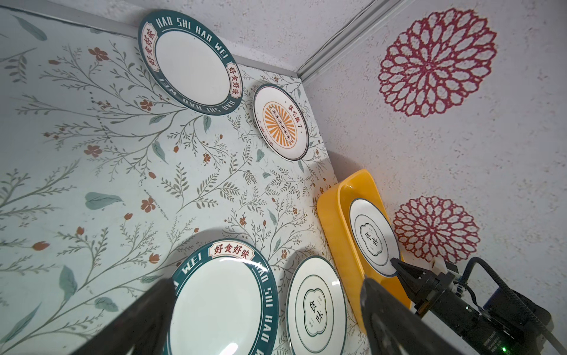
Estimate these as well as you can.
depth to the point at x=391, y=149: 0.55 metres
Euclidean the point at x=67, y=294–the point at x=207, y=274: 0.14 metres
3D distance between the point at x=282, y=87 and the point at x=138, y=117: 0.37 metres
the point at x=242, y=267 depth value: 0.31 metres
the point at x=138, y=117 camera distance: 0.27 metres
depth at the point at x=282, y=87: 0.53 metres
